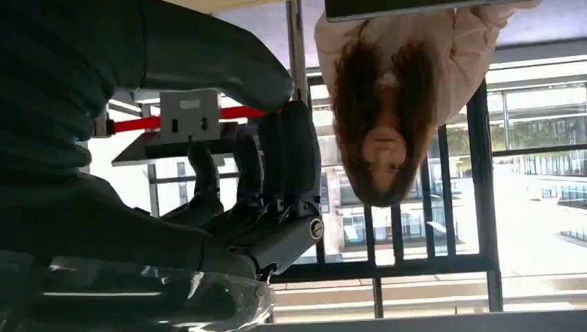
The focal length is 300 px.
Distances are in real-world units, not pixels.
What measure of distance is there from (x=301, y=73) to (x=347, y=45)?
297mm

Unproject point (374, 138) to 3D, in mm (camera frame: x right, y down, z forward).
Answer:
(215, -78, 794)

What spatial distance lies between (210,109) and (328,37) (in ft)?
1.509

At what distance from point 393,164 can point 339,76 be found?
29.5 centimetres

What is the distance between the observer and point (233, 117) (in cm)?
120.5

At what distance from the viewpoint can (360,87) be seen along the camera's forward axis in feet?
2.792

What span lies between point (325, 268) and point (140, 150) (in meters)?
2.531

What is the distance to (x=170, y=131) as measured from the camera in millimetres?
1021

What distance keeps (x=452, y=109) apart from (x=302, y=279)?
276.9 cm

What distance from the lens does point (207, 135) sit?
1.030 meters

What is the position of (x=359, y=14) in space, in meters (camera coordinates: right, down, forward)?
(0.055, -0.128, 0.248)

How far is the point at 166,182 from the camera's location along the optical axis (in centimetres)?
351.0

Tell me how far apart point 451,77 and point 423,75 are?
0.069 meters

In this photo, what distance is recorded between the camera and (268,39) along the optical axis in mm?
2396

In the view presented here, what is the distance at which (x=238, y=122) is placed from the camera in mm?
1247

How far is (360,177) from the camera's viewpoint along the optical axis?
2.686 feet

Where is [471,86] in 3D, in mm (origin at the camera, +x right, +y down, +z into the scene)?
(457, -209, 763)

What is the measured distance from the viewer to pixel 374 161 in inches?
31.32
